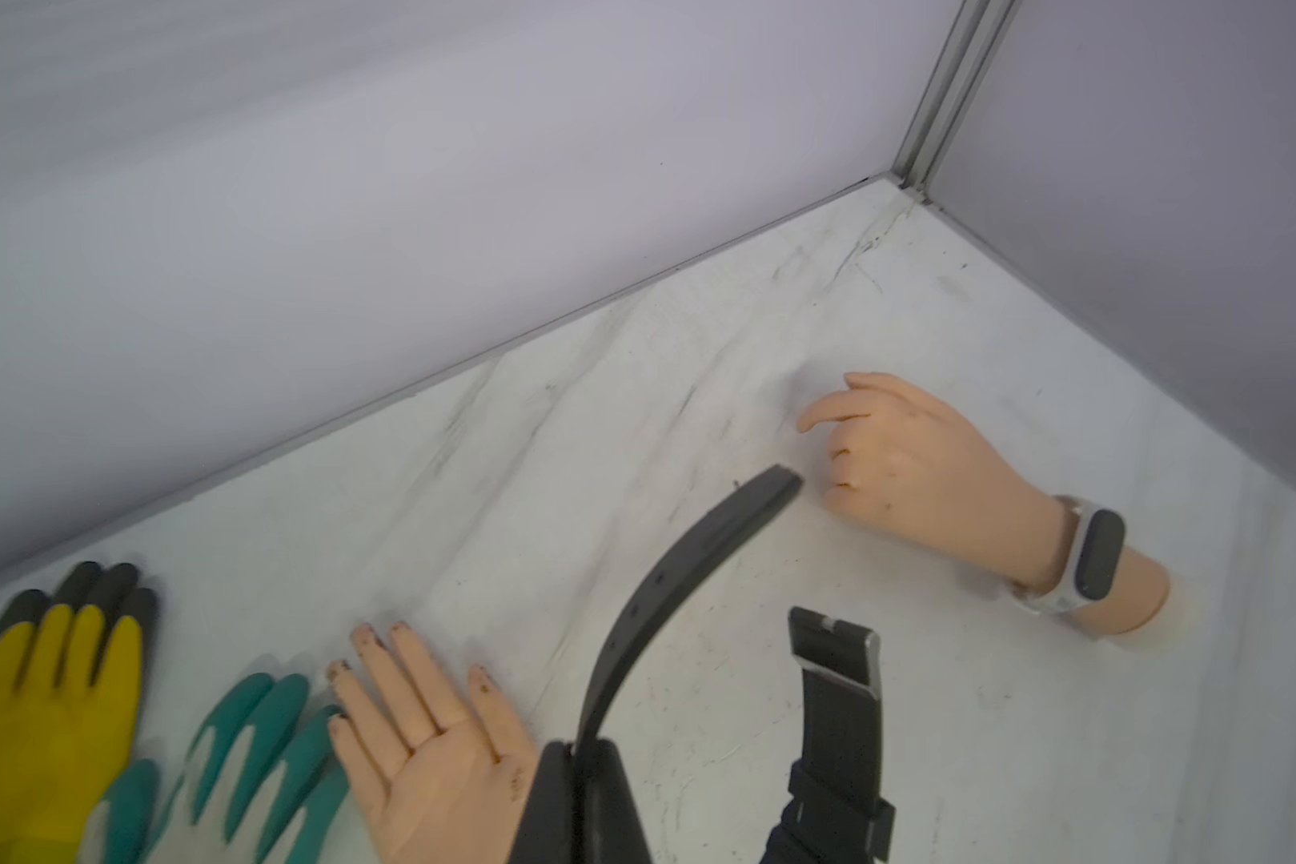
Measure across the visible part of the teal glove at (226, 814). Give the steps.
Real span: about 12.4 cm
Opposite edges: (91, 814), (335, 814)
Apparent span = 335 - 91 = 244 px
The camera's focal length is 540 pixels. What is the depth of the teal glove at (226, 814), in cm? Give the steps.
Depth = focal length * real span / apparent span = 540 * 12.4 / 244 = 27.4 cm
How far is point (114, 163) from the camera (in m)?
0.266
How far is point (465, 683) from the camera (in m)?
0.325
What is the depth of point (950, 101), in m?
0.491
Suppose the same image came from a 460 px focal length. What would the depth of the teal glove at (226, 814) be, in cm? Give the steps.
Depth = focal length * real span / apparent span = 460 * 12.4 / 244 = 23.4 cm
